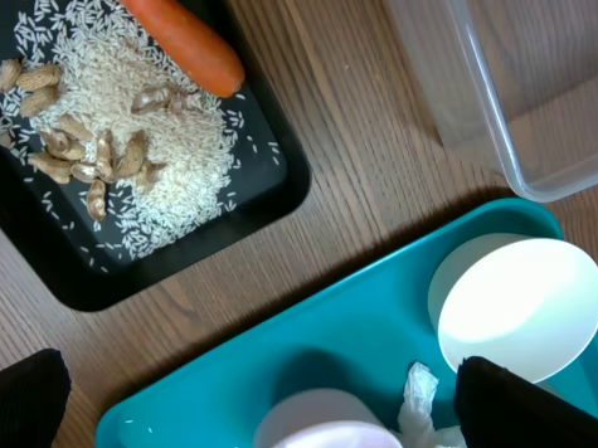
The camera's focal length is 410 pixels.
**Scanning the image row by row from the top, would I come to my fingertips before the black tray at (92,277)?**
No

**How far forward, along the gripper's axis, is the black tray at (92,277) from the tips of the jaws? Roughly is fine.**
18 centimeters

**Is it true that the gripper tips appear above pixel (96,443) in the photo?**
Yes

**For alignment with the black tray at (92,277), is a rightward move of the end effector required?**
No

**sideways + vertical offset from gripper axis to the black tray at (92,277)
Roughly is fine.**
Left: 13 centimeters; down: 9 centimeters

